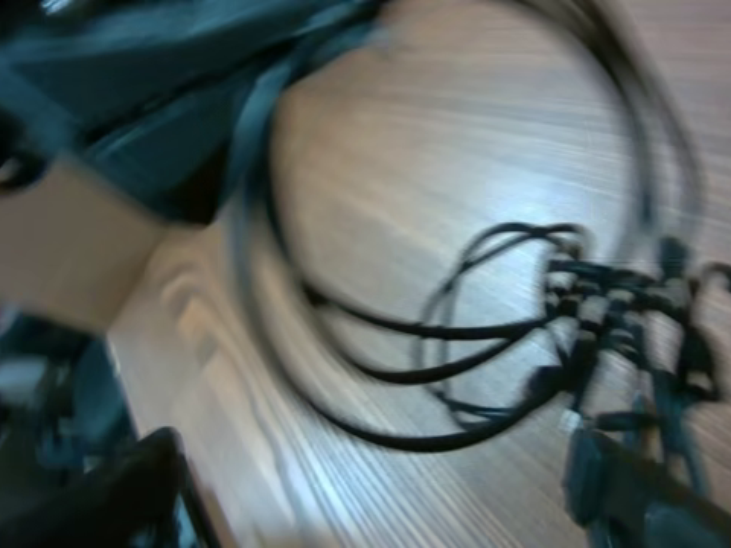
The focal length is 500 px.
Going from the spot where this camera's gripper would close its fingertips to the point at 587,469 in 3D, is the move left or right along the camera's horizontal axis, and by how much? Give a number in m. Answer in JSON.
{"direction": "right", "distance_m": 0.036}

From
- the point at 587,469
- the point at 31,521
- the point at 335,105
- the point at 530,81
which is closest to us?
the point at 31,521

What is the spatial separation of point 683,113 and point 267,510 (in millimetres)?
473

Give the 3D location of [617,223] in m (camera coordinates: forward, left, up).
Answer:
(0.336, -0.175, 0.035)

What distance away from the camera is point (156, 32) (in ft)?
0.319

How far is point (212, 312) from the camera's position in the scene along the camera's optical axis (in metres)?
0.653

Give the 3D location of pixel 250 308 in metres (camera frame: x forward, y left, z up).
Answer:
(0.598, 0.137, -0.041)

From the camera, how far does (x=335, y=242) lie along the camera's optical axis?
53.3 centimetres

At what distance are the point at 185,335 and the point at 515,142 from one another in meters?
0.497

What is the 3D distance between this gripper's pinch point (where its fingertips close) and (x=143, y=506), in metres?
0.042

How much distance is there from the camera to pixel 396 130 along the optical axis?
0.534m

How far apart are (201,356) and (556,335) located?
456 millimetres

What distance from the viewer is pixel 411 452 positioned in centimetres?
38.0

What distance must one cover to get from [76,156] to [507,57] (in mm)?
440

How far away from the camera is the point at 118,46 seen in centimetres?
9.7

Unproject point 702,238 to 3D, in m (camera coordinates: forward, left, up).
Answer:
(0.295, -0.209, 0.022)

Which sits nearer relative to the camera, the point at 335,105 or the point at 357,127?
the point at 357,127

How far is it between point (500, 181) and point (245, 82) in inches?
13.59

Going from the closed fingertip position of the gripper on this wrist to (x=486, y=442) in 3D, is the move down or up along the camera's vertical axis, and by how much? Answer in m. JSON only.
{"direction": "down", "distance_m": 0.083}

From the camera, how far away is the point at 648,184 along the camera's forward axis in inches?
13.01

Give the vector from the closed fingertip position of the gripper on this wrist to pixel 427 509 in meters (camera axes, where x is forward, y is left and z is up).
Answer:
(0.260, -0.042, -0.136)

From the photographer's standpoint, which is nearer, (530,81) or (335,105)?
(530,81)

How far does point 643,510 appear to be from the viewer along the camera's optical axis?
69mm

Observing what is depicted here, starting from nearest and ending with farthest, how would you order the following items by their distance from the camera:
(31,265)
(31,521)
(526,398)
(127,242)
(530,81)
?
(31,521)
(526,398)
(530,81)
(31,265)
(127,242)

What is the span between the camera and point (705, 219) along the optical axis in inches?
11.76

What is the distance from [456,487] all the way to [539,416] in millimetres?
79

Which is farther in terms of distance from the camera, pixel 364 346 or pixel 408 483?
pixel 364 346
